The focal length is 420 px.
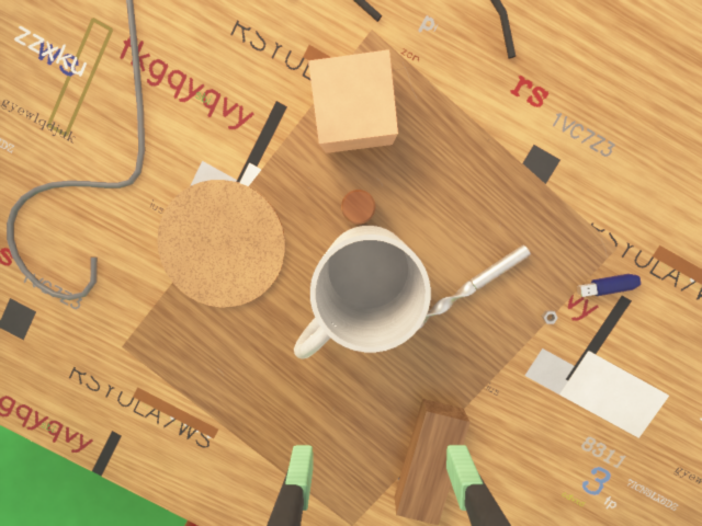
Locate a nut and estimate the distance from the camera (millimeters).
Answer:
(553, 317), 337 millimeters

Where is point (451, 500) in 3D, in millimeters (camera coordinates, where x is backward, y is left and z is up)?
(-366, -88, -208)

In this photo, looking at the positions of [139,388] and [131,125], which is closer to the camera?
[131,125]

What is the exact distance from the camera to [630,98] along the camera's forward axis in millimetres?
315

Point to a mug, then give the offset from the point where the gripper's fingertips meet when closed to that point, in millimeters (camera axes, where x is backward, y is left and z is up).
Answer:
(365, 294), offset (-193, -2, 42)

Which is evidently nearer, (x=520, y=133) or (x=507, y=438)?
(x=520, y=133)

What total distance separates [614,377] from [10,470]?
0.773m

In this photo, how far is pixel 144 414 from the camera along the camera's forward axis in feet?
1.191

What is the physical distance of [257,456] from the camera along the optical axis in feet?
1.200

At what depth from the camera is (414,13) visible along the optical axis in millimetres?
311

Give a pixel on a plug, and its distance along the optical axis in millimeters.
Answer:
(610,285), 324 millimeters

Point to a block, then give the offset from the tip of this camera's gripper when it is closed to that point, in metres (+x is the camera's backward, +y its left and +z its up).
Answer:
(429, 461), offset (-0.193, -0.053, -0.094)

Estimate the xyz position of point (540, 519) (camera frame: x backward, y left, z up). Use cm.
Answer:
(-36.7, -16.6, -22.6)

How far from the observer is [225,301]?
1.120ft

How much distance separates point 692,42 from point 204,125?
37.2 centimetres

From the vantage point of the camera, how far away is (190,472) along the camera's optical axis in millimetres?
370

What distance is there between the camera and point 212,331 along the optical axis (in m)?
0.350

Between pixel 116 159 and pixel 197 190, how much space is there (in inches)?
2.77

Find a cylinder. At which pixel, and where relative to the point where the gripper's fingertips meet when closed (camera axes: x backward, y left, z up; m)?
[358, 206], offset (-0.156, 0.005, 0.107)

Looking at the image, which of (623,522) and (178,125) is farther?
(623,522)

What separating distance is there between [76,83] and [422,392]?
0.372m

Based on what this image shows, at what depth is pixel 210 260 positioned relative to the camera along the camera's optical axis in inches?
13.26

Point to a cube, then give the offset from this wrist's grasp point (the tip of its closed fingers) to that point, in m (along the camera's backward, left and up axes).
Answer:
(353,101), offset (-0.127, 0.008, 0.172)
